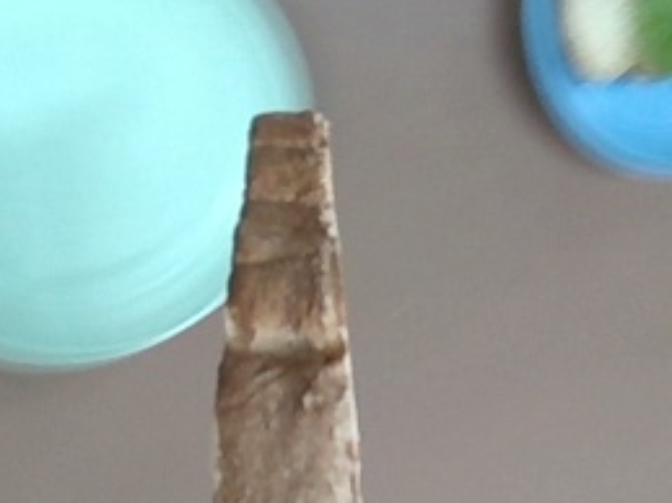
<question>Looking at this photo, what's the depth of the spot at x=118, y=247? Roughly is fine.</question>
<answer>Approximately 464 millimetres.</answer>
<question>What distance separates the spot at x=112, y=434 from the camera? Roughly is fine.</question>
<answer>Roughly 505 millimetres.</answer>
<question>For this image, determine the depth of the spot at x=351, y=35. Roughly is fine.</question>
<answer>Looks like 474 millimetres.</answer>
